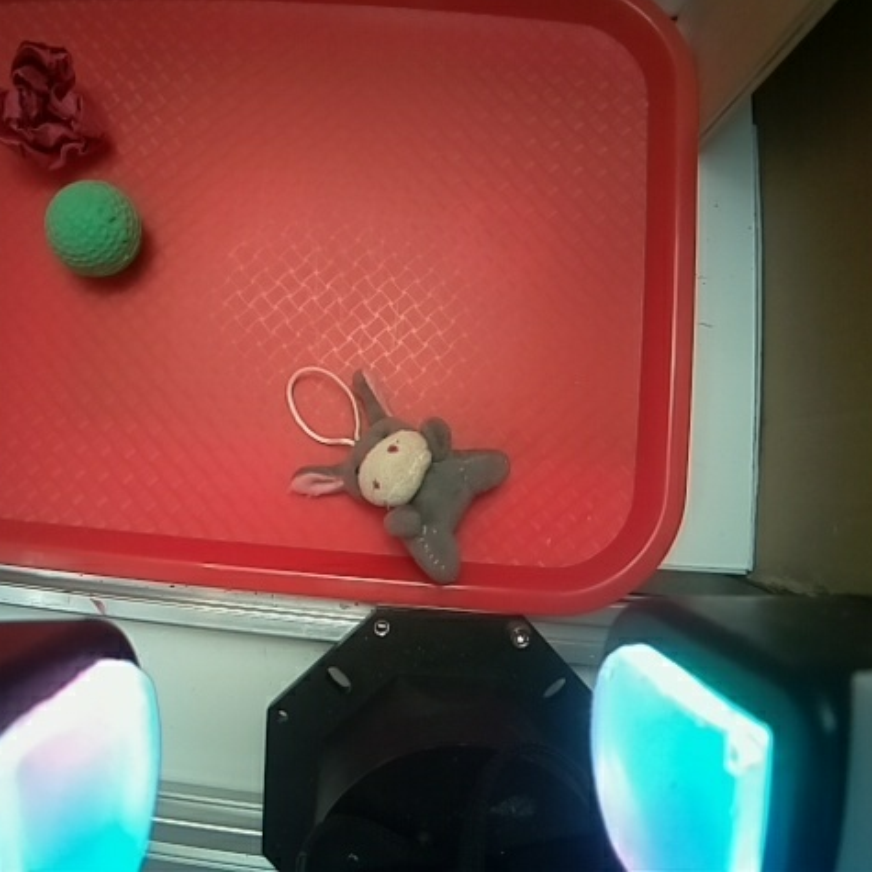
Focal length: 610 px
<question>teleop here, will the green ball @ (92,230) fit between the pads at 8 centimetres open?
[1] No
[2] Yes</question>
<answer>2</answer>
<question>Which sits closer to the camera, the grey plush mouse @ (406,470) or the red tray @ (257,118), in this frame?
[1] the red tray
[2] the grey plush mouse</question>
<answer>2</answer>
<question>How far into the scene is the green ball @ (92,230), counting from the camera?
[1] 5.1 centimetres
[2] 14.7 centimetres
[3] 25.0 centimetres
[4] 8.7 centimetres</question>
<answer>3</answer>
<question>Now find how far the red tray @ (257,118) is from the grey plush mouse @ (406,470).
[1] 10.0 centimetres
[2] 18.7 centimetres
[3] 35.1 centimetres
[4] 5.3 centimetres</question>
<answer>2</answer>
